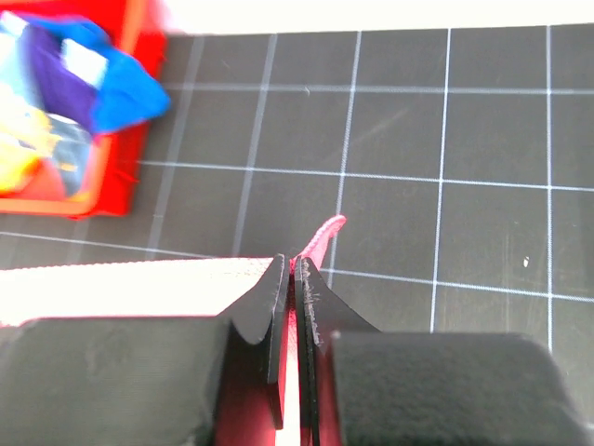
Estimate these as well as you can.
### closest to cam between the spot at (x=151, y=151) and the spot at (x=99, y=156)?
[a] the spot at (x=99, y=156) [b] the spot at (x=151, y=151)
[a] the spot at (x=99, y=156)

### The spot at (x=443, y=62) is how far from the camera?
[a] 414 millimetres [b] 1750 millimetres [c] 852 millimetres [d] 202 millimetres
[a] 414 millimetres

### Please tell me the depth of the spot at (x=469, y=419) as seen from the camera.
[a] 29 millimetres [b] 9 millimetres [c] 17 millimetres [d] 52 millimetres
[a] 29 millimetres

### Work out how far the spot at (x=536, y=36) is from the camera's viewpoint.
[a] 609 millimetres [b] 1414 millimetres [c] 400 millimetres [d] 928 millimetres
[c] 400 millimetres

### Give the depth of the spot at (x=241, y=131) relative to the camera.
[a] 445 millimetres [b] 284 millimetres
[a] 445 millimetres

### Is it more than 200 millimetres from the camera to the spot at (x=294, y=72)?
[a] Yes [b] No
[a] Yes

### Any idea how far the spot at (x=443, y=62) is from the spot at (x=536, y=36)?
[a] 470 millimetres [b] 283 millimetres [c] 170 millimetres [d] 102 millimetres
[d] 102 millimetres

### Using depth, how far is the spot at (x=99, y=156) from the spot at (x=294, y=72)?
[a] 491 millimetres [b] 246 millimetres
[b] 246 millimetres

